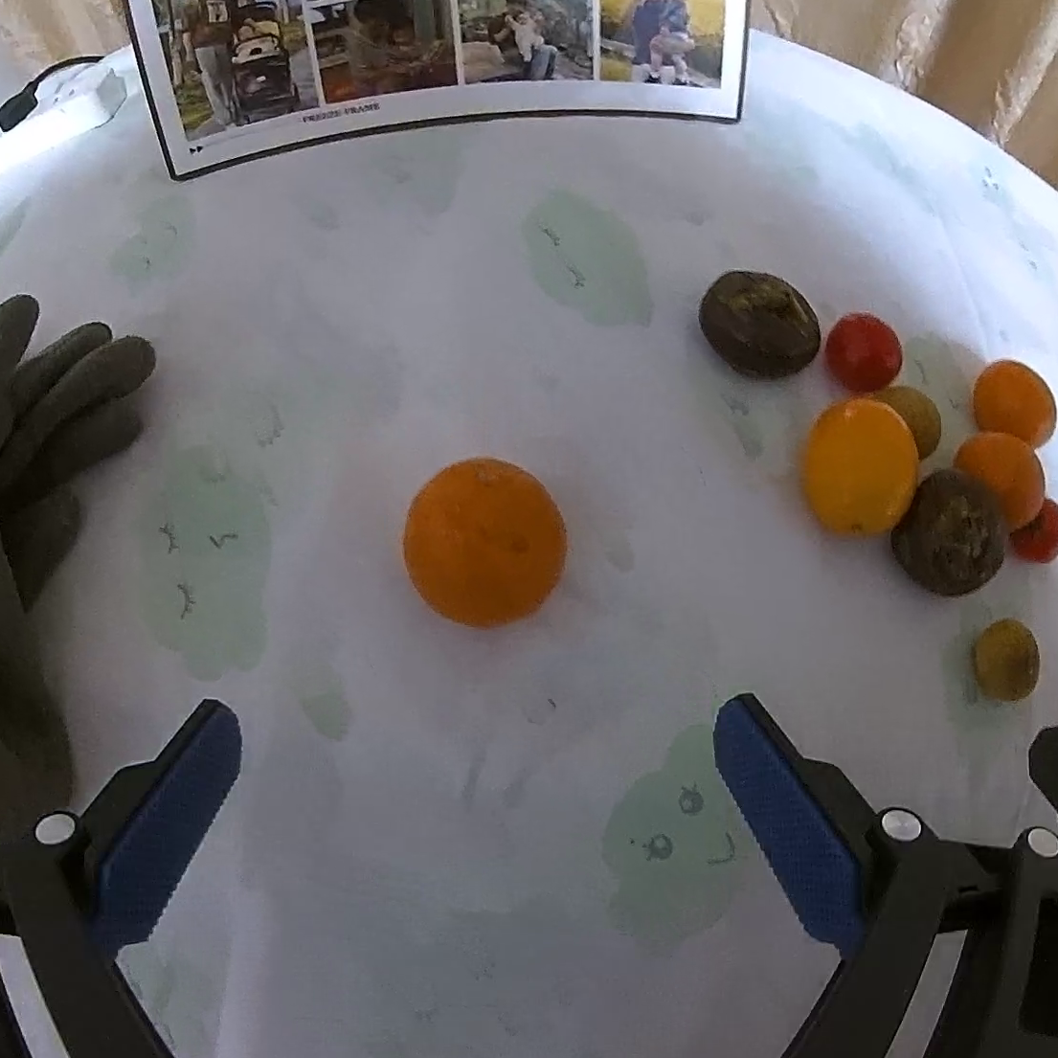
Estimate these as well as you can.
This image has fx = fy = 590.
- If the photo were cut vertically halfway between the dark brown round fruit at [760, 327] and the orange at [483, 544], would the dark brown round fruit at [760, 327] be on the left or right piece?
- right
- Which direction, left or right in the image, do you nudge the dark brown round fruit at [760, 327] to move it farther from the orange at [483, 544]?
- right
